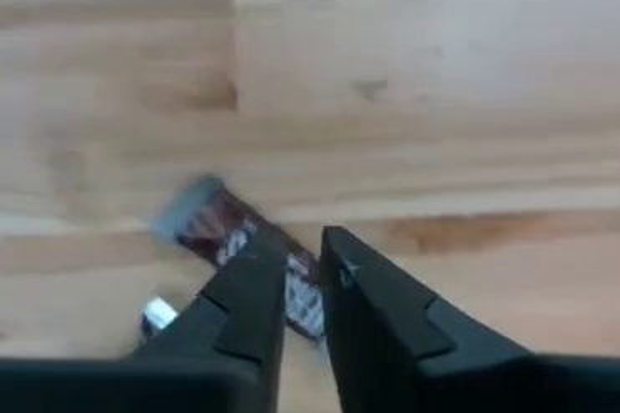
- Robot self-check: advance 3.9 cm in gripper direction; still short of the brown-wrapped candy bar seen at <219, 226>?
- yes
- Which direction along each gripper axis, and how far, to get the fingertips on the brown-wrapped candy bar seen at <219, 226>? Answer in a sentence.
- The gripper should go 2.5 cm to the left, 4.0 cm down and 9.1 cm forward.
